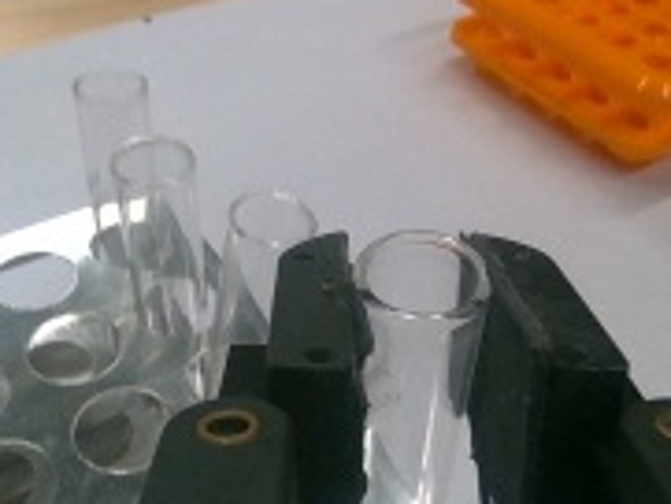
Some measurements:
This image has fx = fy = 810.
point (324,287) depth from viewpoint: 9.8 cm
point (658,90) distance to camera: 32.1 cm
point (646,1) camera range: 38.6 cm
point (669,472) depth value: 6.8 cm
3D dist point (658,90) to point (324,287): 26.6 cm
camera depth of point (635,250): 31.8 cm
